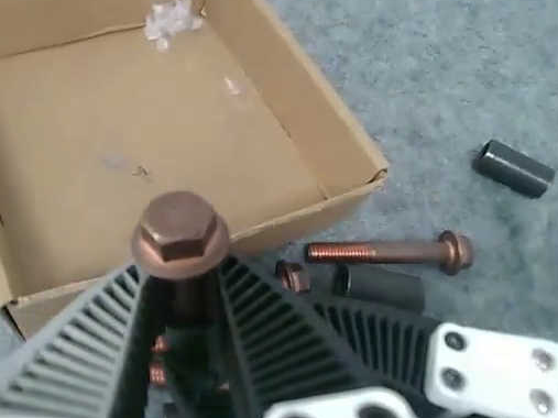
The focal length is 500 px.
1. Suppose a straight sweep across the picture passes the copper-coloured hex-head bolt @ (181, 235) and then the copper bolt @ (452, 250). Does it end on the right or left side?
Right.
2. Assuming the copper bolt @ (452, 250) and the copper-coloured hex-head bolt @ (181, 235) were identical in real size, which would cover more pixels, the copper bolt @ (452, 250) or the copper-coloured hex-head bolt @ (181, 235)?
The copper-coloured hex-head bolt.
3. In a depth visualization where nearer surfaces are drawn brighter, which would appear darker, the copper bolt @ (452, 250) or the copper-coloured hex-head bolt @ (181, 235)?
The copper bolt.
